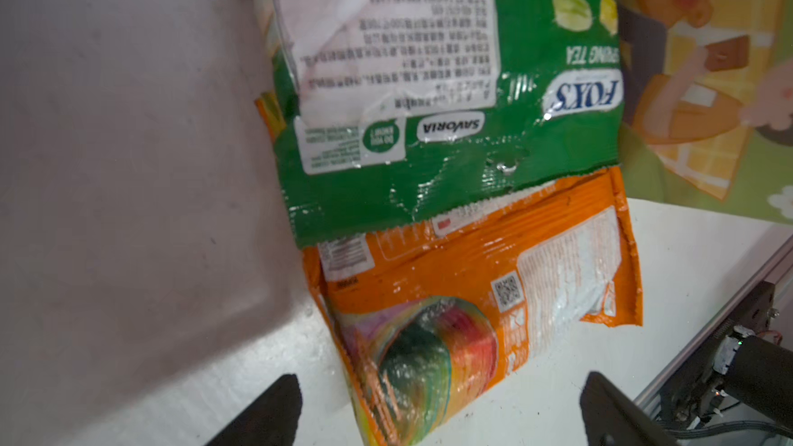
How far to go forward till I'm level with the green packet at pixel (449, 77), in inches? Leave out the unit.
1.2

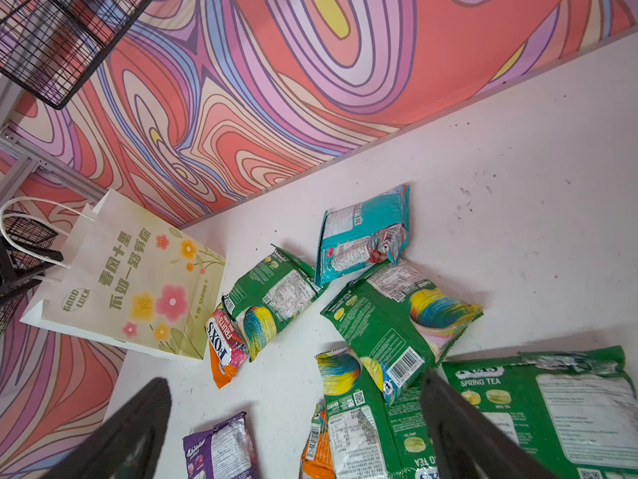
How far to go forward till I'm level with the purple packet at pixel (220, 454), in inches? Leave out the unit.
5.8

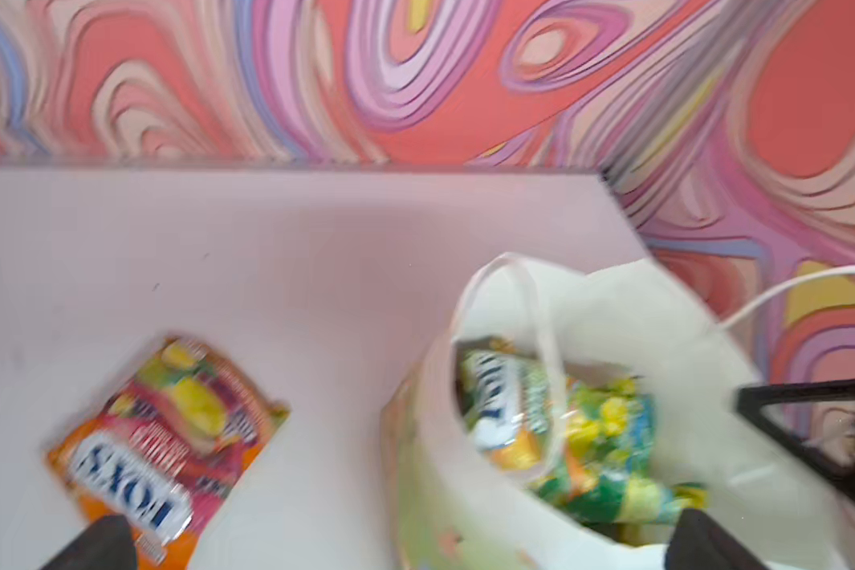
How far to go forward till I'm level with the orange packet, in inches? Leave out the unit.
9.3

